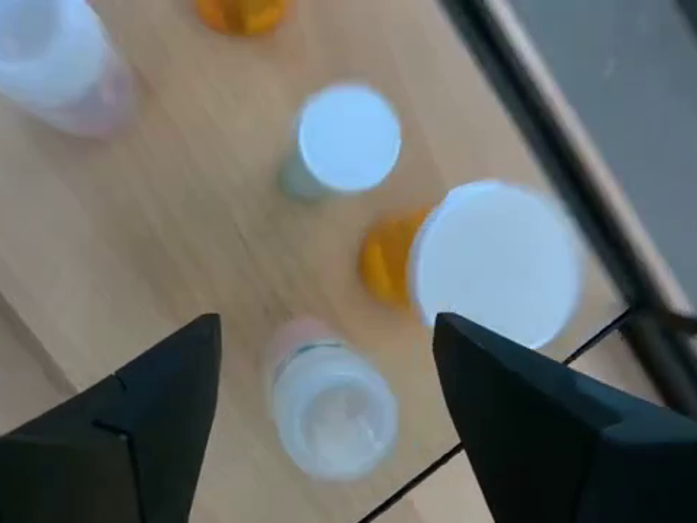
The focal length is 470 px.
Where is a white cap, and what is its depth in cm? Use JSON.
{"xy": [495, 263], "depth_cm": 11.6}
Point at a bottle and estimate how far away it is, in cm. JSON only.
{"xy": [34, 45], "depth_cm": 11.2}
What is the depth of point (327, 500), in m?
0.182
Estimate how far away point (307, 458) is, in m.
0.123
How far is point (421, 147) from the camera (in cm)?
18.1
